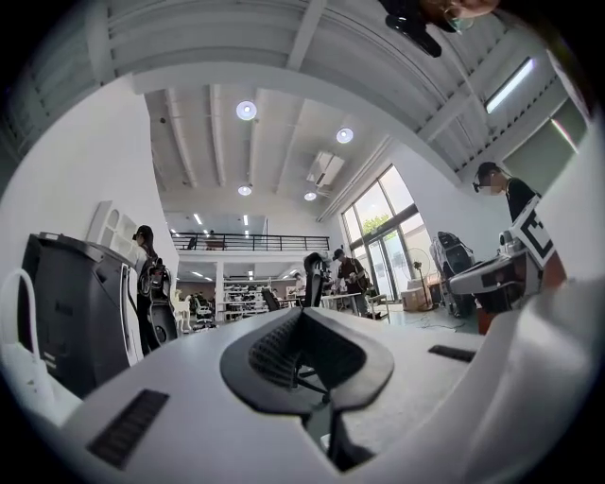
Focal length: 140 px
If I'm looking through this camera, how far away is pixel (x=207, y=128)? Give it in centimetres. 376.3 centimetres
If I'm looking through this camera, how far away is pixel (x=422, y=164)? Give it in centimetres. 298.0 centimetres
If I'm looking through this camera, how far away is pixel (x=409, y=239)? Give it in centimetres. 386.8 centimetres
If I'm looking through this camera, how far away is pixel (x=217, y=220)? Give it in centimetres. 672.5 centimetres
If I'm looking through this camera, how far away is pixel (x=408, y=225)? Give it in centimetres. 389.9 centimetres
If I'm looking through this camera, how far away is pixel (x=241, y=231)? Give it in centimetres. 748.7 centimetres
